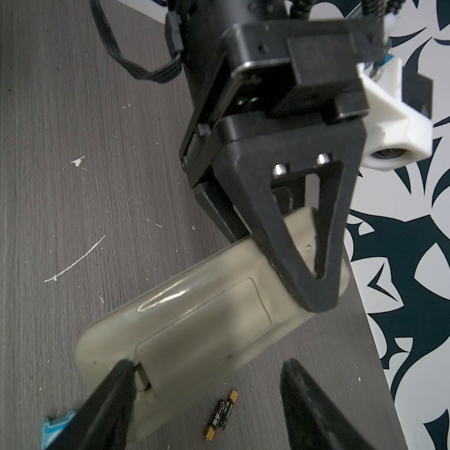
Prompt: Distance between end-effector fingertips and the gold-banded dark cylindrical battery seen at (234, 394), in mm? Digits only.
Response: 292

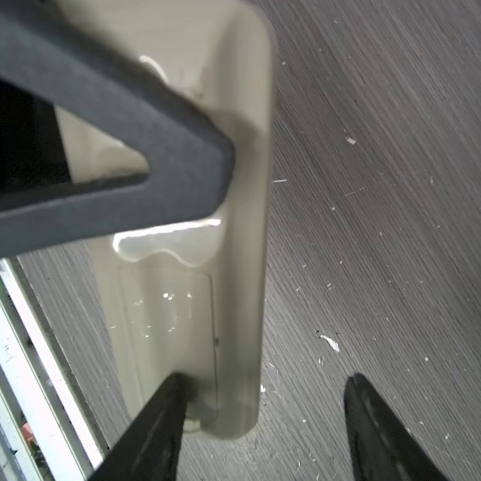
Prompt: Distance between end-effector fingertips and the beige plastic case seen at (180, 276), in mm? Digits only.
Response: 44

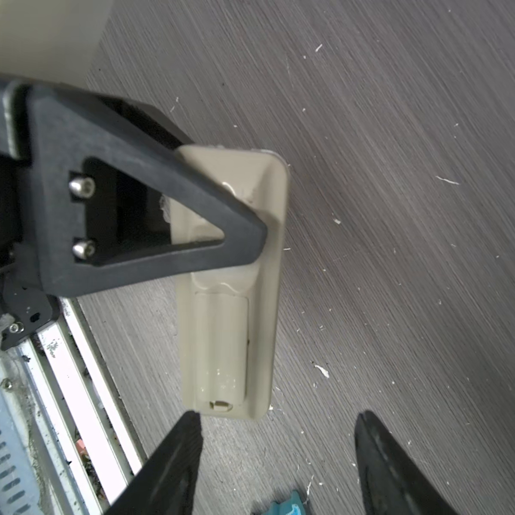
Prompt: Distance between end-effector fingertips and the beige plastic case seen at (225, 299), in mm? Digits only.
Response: 52

